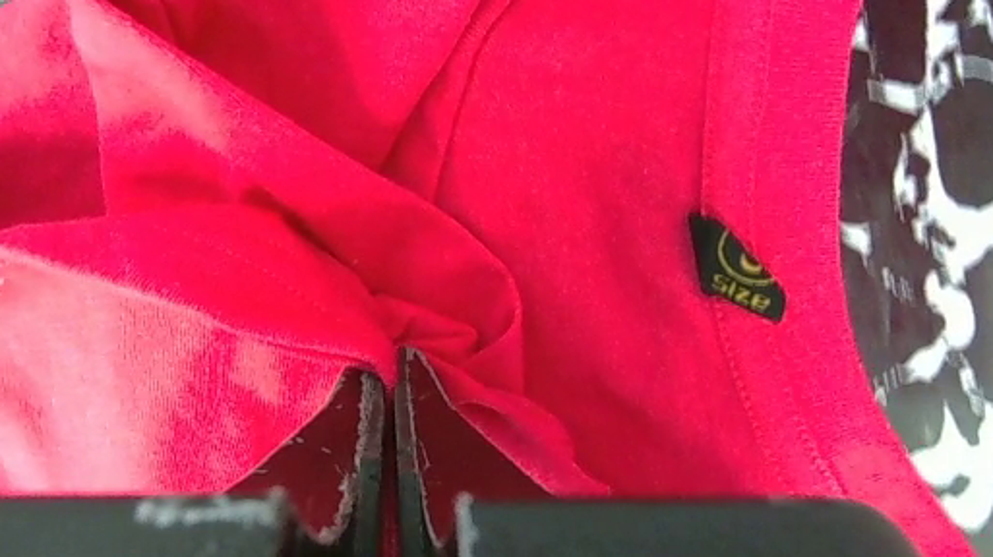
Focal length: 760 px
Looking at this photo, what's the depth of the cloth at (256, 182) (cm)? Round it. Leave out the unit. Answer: 13
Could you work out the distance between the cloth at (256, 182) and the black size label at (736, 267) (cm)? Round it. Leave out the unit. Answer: 9
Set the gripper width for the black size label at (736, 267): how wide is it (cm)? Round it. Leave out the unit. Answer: 1
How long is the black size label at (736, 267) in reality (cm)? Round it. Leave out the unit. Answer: 2
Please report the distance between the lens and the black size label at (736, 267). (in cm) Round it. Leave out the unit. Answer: 14
